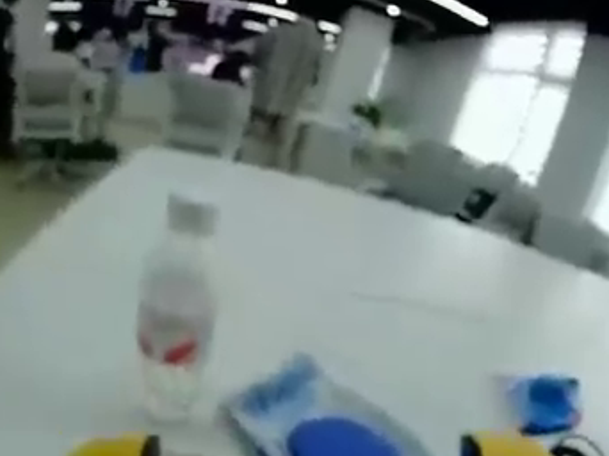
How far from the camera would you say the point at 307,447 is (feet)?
0.8
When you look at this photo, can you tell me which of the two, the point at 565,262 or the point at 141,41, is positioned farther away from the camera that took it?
point at 141,41
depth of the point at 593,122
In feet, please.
7.7
